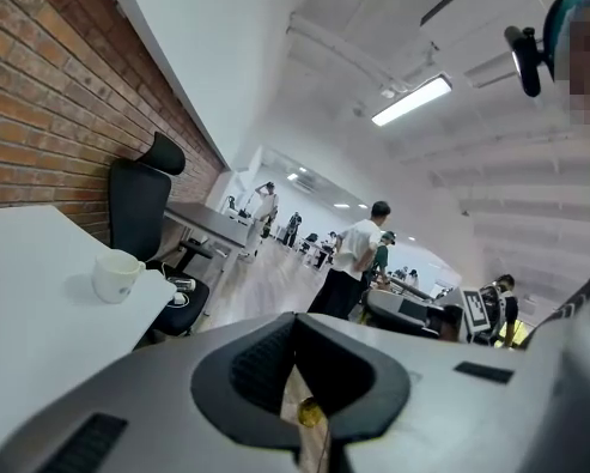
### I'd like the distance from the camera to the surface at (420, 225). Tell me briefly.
The surface at (420, 225) lies at roughly 392.7 centimetres from the camera.

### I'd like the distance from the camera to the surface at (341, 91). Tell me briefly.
The surface at (341, 91) lies at roughly 219.2 centimetres from the camera.

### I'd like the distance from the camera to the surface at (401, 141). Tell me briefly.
The surface at (401, 141) lies at roughly 291.7 centimetres from the camera.

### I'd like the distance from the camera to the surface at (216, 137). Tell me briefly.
The surface at (216, 137) lies at roughly 143.8 centimetres from the camera.

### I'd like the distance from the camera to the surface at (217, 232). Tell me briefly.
The surface at (217, 232) lies at roughly 146.9 centimetres from the camera.

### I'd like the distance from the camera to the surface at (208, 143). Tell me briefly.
The surface at (208, 143) lies at roughly 167.3 centimetres from the camera.

